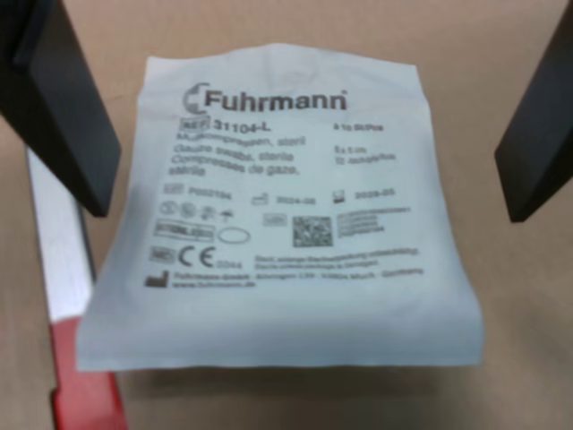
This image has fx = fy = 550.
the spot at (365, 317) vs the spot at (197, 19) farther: The spot at (197, 19).
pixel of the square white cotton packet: (282, 223)
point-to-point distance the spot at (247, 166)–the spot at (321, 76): 0.032 meters.
